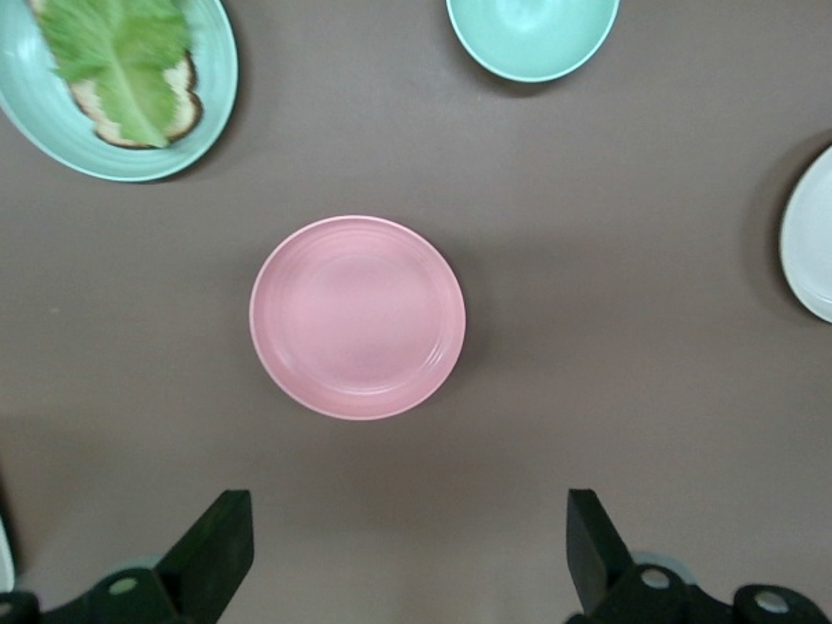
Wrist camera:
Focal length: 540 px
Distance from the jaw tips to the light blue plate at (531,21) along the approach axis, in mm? around 306 millimeters
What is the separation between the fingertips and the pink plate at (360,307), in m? around 0.362 meters
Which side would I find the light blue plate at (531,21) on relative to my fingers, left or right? right
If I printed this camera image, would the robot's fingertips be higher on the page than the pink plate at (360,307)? no
